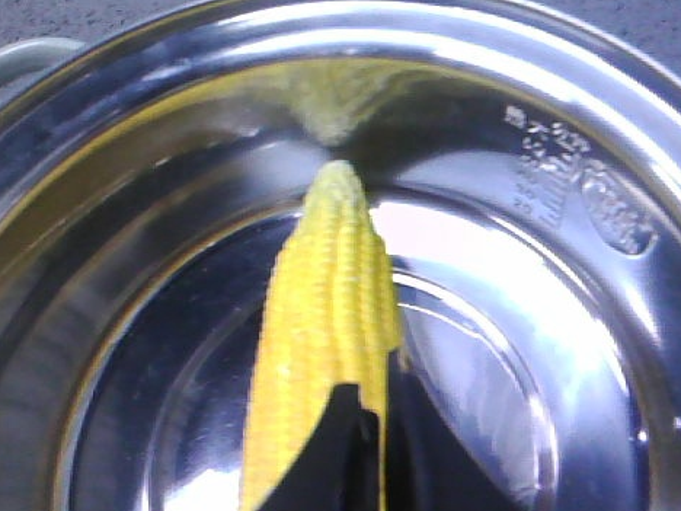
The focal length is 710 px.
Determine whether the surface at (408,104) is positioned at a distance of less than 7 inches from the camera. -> No.
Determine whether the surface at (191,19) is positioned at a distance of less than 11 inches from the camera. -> Yes.
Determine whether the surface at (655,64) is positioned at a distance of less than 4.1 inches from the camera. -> No.
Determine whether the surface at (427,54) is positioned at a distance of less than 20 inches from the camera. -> Yes.
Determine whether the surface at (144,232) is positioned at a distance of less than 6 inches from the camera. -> No.
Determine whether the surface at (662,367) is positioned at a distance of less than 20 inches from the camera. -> Yes.
